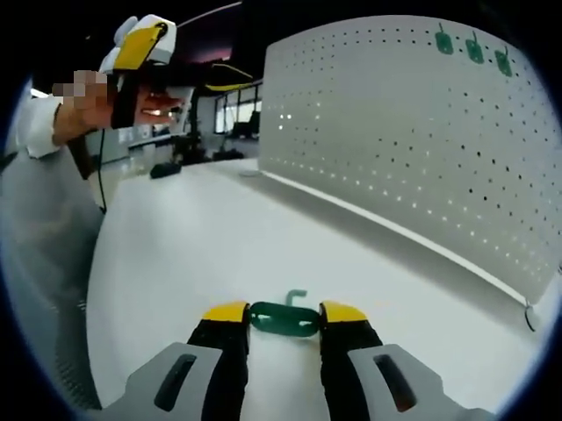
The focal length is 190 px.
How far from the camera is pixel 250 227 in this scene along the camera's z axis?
230 millimetres

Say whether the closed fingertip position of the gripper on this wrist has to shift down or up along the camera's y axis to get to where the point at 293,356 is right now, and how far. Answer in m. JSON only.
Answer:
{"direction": "down", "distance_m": 0.030}

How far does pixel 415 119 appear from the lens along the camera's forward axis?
0.182 meters

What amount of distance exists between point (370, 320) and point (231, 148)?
2.873m

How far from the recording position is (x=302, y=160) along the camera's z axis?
0.367 m

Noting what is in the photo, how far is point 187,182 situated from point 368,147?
38.1 cm

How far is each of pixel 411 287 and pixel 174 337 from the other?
20.6 cm

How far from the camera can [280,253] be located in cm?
18.8

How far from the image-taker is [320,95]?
286mm

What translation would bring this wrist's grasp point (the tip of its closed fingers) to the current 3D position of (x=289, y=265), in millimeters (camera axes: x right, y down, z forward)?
(-6, -10, 44)

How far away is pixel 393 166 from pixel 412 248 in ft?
0.395

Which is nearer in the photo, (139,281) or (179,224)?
(139,281)

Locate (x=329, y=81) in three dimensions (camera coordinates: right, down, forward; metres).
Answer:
(0.082, -0.244, 0.261)

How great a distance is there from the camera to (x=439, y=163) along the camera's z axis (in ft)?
0.575

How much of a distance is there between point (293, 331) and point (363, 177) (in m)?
0.253

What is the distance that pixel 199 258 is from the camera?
16.6 cm

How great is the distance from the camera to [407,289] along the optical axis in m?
0.141

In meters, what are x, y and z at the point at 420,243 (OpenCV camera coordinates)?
(0.200, 0.039, 0.219)

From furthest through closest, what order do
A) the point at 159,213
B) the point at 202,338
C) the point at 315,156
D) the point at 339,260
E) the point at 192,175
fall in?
the point at 192,175 → the point at 315,156 → the point at 159,213 → the point at 339,260 → the point at 202,338

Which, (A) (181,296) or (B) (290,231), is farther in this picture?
(B) (290,231)

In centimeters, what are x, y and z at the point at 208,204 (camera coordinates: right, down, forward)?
(-12.2, -2.0, 28.3)

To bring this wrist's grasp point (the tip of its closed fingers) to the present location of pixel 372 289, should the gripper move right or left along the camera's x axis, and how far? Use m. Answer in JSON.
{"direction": "right", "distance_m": 0.068}

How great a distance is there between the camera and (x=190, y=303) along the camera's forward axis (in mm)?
117

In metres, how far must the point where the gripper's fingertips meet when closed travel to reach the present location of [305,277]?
0.031

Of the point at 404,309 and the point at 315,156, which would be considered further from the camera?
the point at 315,156

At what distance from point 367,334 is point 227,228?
7.72 inches

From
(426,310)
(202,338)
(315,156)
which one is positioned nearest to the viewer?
(202,338)
